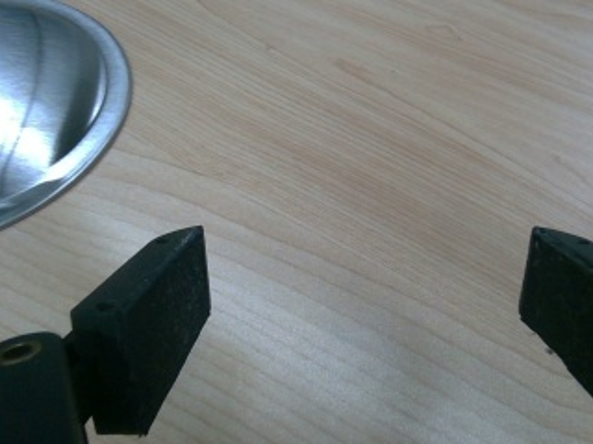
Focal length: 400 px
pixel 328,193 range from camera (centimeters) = 16.8
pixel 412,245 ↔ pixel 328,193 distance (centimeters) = 4.0
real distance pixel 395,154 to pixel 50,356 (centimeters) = 15.1
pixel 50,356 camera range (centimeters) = 6.1
